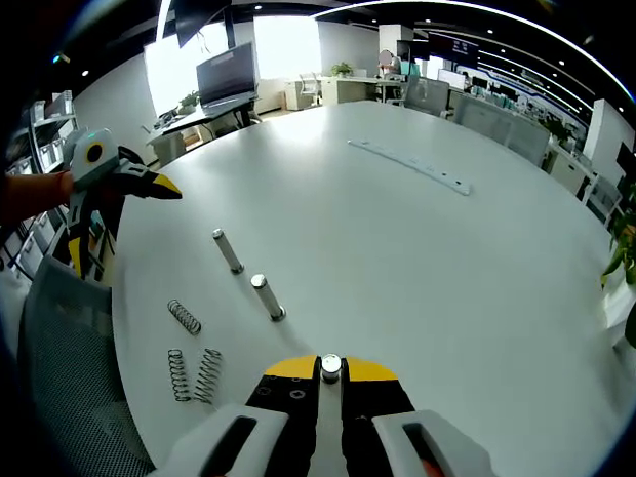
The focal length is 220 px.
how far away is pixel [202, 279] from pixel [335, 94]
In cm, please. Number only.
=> 385.3
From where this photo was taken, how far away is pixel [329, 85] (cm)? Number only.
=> 311.6
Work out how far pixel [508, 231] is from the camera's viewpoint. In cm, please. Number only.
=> 24.8
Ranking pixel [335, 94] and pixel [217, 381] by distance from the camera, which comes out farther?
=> pixel [335, 94]
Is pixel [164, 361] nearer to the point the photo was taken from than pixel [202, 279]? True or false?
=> true
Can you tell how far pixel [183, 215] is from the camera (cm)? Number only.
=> 33.3
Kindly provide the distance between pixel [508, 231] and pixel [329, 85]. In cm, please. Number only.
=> 391.2
